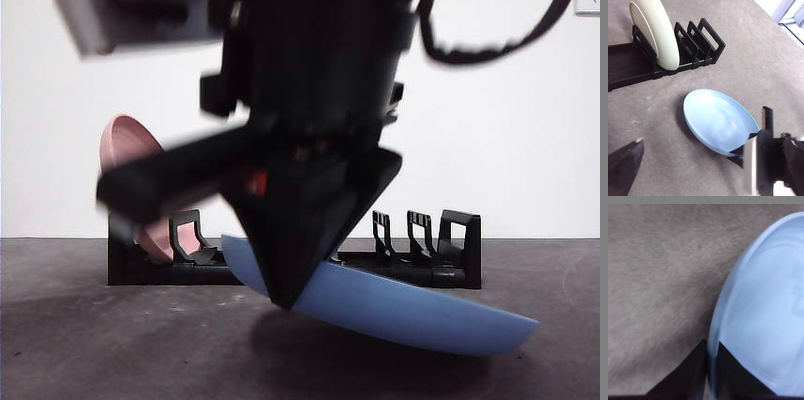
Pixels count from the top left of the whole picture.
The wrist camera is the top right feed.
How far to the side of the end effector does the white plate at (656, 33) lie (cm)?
left by 10.9
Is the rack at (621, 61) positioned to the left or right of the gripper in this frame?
left
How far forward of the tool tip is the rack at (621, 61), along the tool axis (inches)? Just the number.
13.8
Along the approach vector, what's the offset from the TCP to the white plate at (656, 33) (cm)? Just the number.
26.3
